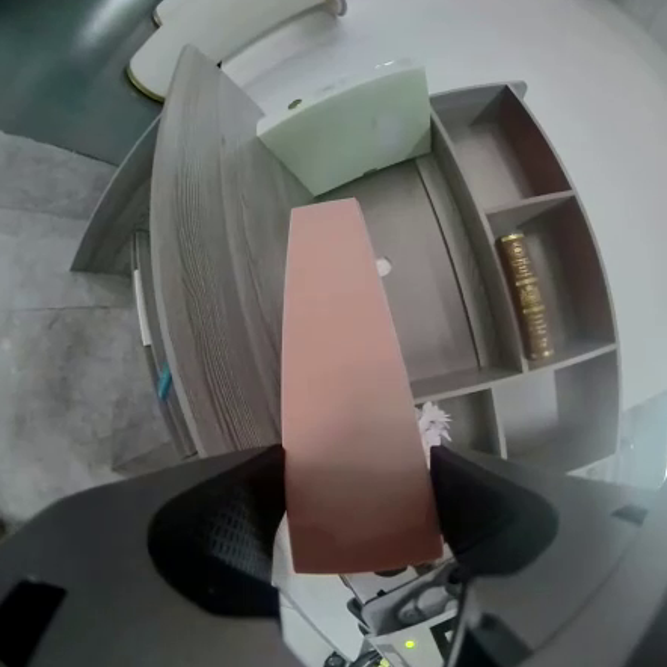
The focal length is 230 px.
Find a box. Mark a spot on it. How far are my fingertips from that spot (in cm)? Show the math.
Where the fingertips would meet: pixel (371, 444), depth ≈ 11.0 cm
Box: pixel (338, 378), depth ≈ 10.1 cm
Forward = object depth − fingertip depth = 10.1 − 11.0 = -0.9 cm
Right of the fingertips ≈ -1.6 cm
Down from the fingertips ≈ -3.6 cm
Distance = √(forward² + right² + down²) = √((-0.9)² + (-1.6)² + (-3.6)²) = 4.0 cm
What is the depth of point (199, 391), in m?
0.162
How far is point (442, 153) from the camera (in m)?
0.394
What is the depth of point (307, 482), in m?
0.082
